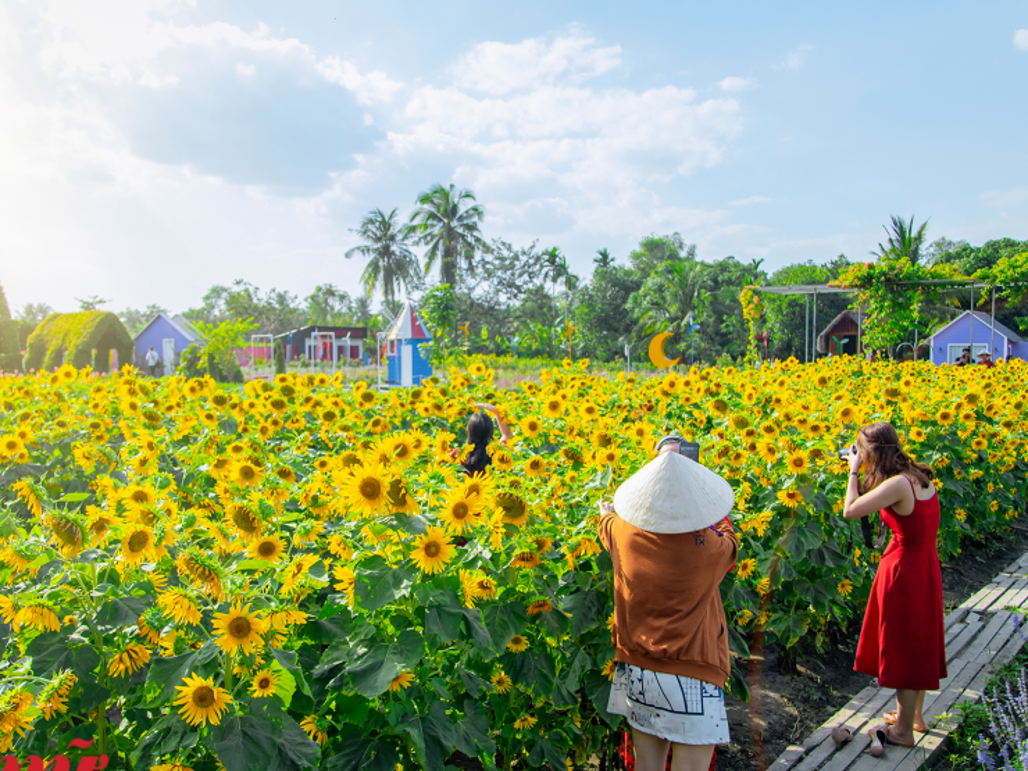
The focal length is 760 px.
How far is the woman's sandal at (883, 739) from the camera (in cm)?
314.8
